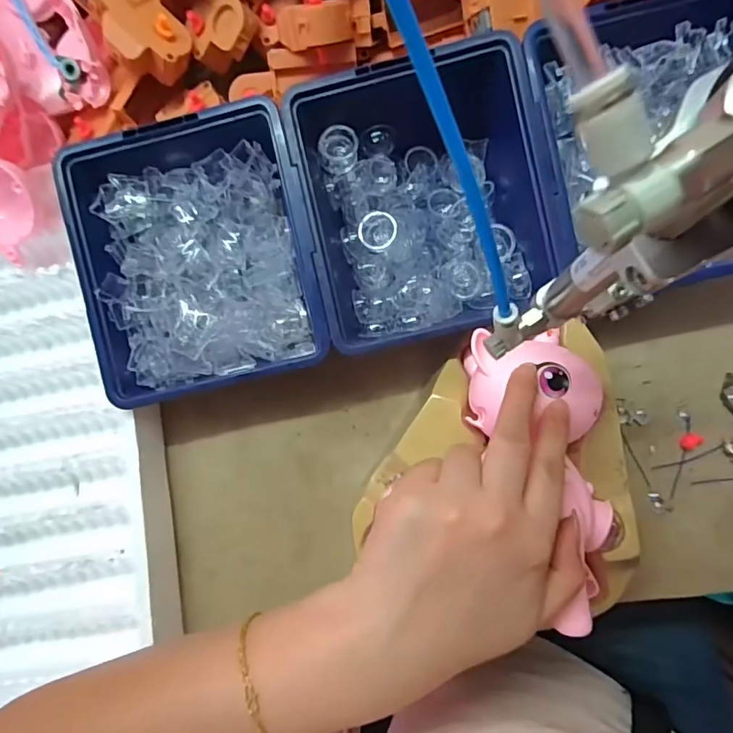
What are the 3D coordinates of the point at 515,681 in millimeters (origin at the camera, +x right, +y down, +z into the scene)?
(100, 212, 332)

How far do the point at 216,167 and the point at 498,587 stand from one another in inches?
11.61

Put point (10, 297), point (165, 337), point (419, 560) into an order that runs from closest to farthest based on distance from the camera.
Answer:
point (419, 560), point (165, 337), point (10, 297)

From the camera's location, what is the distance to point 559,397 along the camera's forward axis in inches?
9.96

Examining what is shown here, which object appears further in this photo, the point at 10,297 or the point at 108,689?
the point at 10,297

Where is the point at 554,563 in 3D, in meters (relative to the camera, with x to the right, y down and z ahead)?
(0.083, 0.087, 0.217)

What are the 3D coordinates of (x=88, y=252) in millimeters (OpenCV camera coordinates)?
(-174, -71, 307)

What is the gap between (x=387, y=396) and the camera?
0.347m

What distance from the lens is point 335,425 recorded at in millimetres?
347

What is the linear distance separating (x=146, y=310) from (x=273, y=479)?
140mm

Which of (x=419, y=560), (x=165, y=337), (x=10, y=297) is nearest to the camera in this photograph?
(x=419, y=560)

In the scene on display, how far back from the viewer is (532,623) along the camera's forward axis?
0.687ft

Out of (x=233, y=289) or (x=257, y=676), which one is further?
(x=233, y=289)

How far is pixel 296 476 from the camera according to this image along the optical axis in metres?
0.342

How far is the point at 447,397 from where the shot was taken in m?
0.294

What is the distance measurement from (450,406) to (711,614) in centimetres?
75.3

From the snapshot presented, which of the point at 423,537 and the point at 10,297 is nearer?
the point at 423,537

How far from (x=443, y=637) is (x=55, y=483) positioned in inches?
11.46

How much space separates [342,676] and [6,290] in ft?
1.121

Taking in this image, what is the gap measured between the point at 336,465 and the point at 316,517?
37 mm

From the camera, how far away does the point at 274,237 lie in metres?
0.342

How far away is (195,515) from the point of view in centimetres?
35.1

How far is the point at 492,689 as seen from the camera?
1.070 ft
